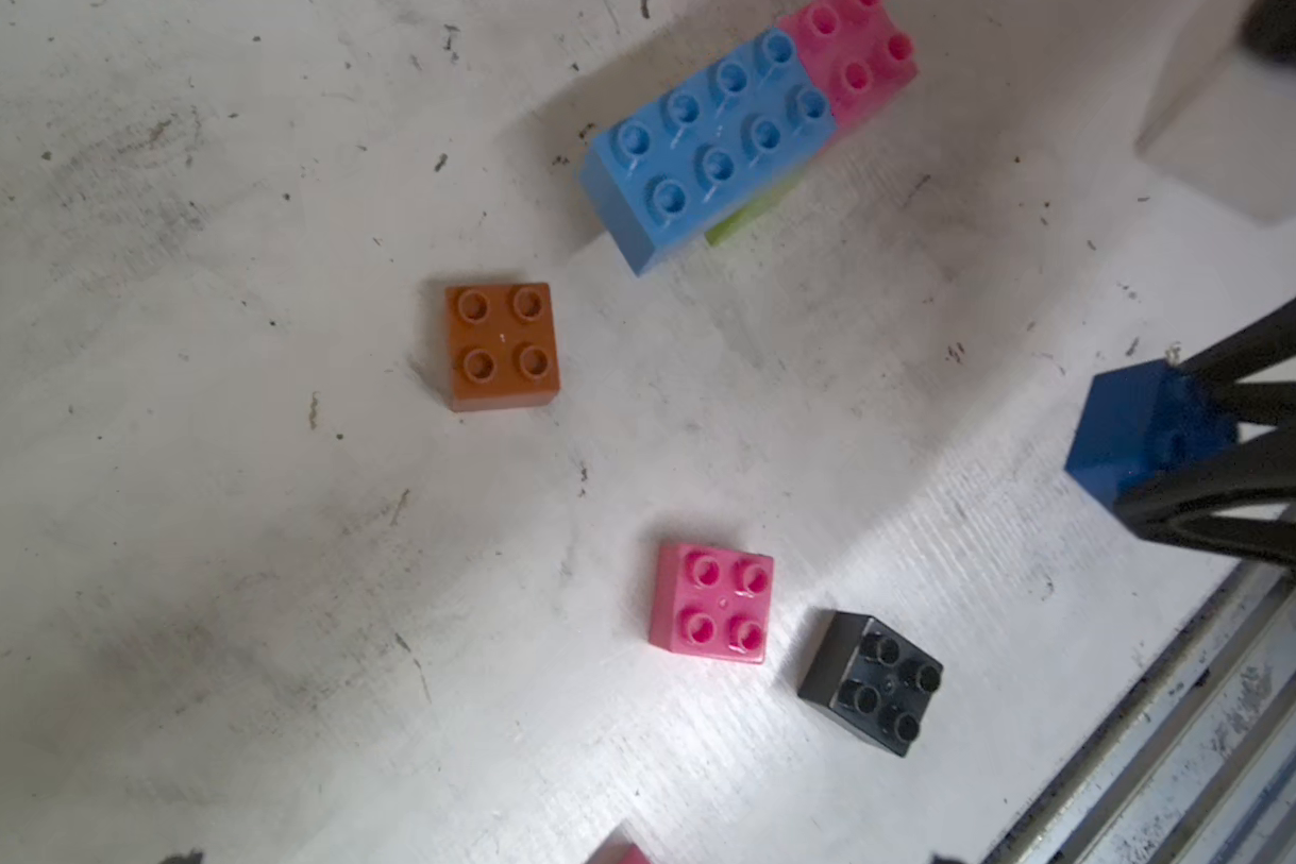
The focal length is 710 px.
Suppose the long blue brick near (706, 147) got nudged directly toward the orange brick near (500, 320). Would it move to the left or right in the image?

Left.

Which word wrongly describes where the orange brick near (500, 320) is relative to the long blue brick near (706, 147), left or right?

Right.

